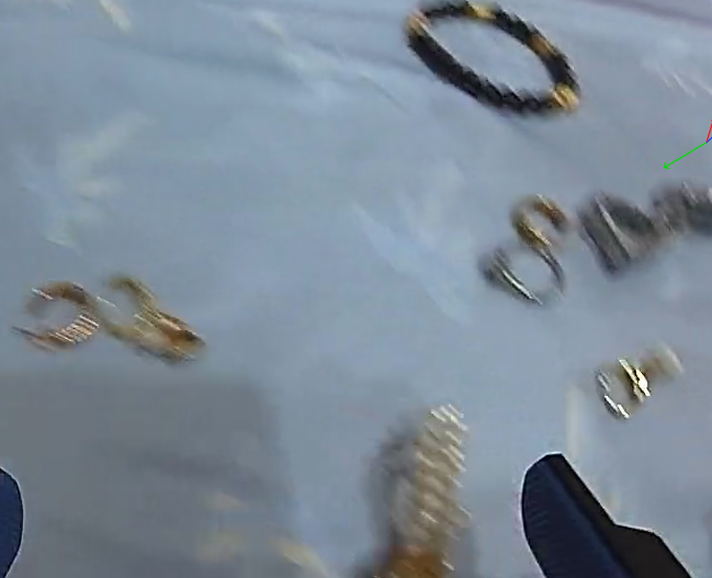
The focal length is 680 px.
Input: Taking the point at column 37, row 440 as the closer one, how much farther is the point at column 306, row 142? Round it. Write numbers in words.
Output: Six centimetres
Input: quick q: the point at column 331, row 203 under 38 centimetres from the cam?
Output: Yes
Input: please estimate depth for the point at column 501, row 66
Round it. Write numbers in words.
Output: Twenty-five centimetres
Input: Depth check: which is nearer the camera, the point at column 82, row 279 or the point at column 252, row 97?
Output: The point at column 82, row 279
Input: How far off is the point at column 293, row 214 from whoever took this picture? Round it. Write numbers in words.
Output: Nineteen centimetres
